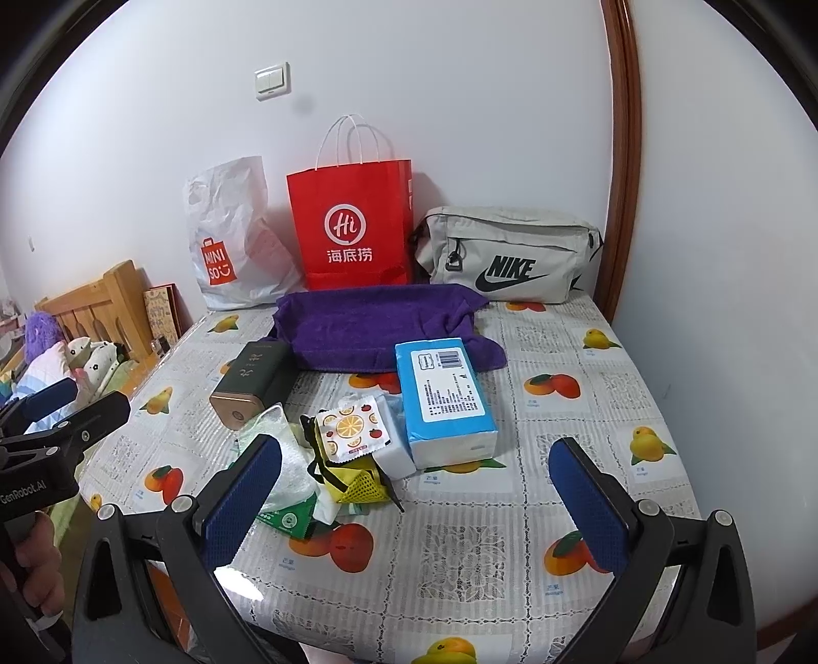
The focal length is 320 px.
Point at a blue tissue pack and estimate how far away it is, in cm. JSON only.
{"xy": [450, 423], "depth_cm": 30.5}
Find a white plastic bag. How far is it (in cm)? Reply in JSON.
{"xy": [243, 266], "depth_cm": 55.1}
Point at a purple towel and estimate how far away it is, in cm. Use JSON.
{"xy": [347, 330], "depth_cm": 54.3}
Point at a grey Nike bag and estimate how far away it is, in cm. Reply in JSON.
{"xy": [501, 252], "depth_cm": 56.4}
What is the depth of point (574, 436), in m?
0.343
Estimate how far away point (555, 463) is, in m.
0.099
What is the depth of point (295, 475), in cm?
28.2
